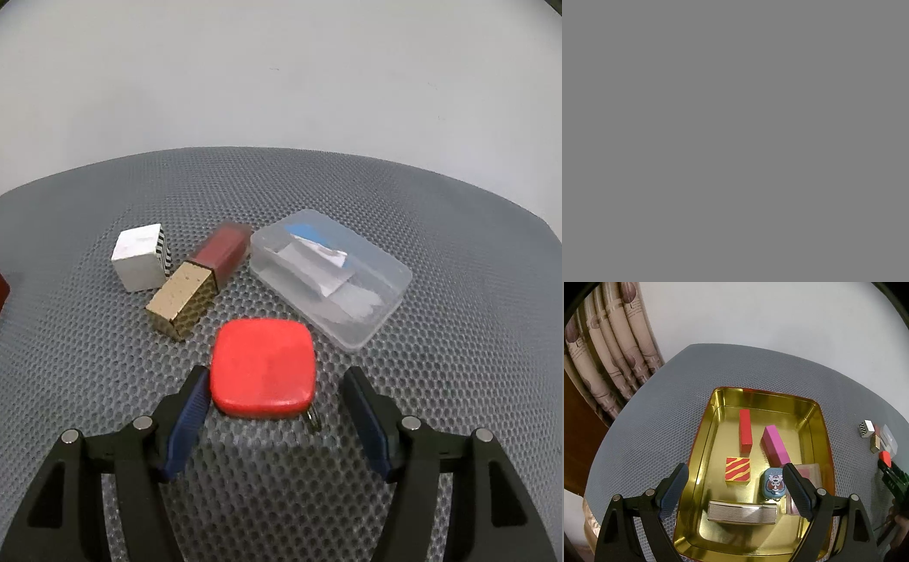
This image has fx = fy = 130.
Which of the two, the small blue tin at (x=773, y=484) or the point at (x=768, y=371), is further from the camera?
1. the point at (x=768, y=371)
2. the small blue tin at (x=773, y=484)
1

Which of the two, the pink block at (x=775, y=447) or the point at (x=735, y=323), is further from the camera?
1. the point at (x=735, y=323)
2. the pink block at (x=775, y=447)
1

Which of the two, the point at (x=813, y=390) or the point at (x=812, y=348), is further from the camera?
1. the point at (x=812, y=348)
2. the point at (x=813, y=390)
1

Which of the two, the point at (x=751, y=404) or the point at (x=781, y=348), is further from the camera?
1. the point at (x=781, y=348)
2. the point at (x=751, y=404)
1

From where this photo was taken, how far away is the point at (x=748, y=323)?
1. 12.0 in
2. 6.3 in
1

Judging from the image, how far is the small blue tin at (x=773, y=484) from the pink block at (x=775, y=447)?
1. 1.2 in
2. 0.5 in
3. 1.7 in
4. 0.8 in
3

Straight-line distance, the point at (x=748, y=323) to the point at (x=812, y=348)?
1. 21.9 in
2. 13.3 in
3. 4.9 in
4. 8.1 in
4

